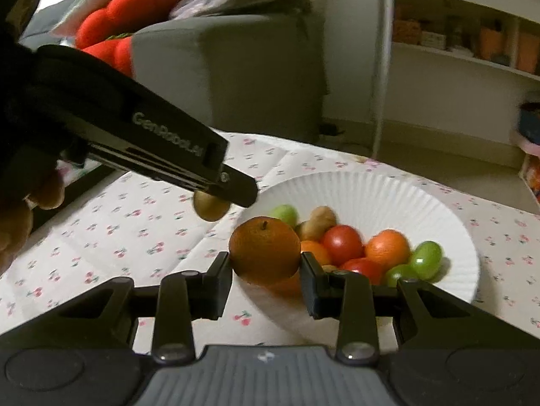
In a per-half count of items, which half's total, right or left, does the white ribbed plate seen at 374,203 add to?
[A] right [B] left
[A] right
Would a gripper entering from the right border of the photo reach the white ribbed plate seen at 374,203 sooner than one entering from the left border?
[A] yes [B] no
[A] yes
